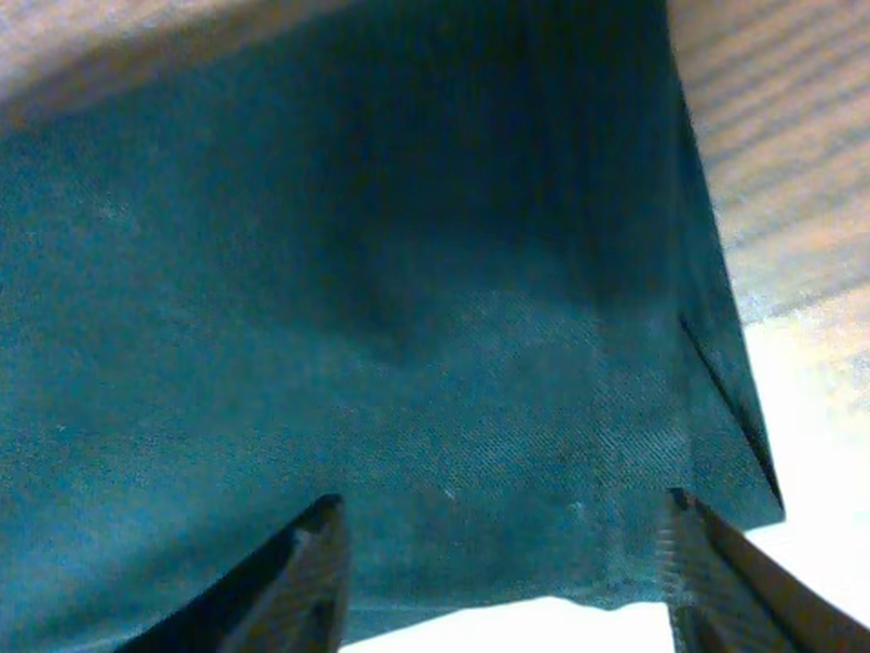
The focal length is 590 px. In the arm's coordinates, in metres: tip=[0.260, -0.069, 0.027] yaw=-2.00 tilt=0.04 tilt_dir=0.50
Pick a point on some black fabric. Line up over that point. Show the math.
Black fabric: at (334, 272)
Where the gripper would land: (507, 404)
Gap right in the image ≈ -0.036 m
Gap up in the image ≈ 0.031 m
Image right, in the arm's axes = (cos(yaw), sin(yaw)) = (cos(-2.00), sin(-2.00)) = (-0.416, -0.909)
Image up, in the arm's axes = (-sin(yaw), cos(yaw)) = (0.909, -0.416)
Move = gap right × image right + gap up × image up = -0.036 × (-0.416, -0.909) + 0.031 × (0.909, -0.416) = (0.043, 0.020) m
Goal = tip + move = (0.260, -0.069) + (0.043, 0.020) = (0.303, -0.049) m
Distance to move = √(0.043² + 0.020²) = 0.047 m
Lined up to begin with (within 0.02 m)? 0.047 ≥ 0.02, so no
